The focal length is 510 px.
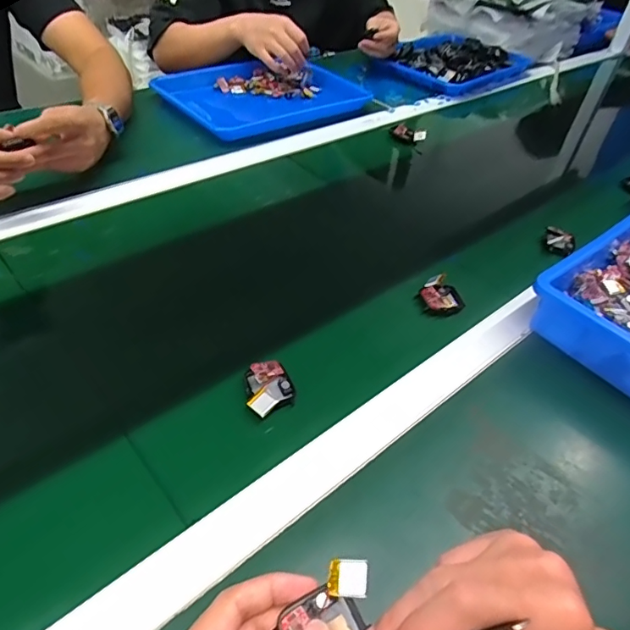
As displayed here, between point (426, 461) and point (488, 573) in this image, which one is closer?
point (488, 573)

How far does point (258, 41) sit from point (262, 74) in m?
0.073

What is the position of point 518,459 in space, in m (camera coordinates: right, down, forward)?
(0.167, 0.119, 0.415)

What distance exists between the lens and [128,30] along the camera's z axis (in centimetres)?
204.7

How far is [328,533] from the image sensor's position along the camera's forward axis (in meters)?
0.354

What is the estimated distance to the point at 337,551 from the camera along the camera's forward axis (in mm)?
349

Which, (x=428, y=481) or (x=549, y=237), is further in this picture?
(x=549, y=237)

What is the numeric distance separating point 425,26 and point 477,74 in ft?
1.376

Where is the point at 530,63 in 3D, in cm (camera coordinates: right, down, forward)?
(49.6, -57.9, 116.2)

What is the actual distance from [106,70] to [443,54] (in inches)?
27.51

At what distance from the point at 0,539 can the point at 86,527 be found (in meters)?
0.084

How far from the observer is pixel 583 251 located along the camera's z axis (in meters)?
0.595

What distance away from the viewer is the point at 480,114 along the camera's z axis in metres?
1.259

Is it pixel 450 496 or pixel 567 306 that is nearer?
pixel 450 496

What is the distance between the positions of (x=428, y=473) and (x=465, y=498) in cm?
3.3

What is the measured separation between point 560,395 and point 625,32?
1.364 m

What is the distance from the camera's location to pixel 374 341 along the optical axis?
0.489 meters

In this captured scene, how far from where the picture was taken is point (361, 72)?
3.524 feet

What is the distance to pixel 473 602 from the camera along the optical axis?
219 millimetres

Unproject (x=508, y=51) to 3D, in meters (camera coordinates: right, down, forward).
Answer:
(0.457, -0.623, 1.193)

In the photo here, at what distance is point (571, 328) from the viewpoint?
47.9cm

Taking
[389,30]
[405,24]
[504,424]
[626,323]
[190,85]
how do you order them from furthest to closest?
[405,24] > [389,30] > [190,85] > [626,323] > [504,424]

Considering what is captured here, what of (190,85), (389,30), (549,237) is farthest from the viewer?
(389,30)
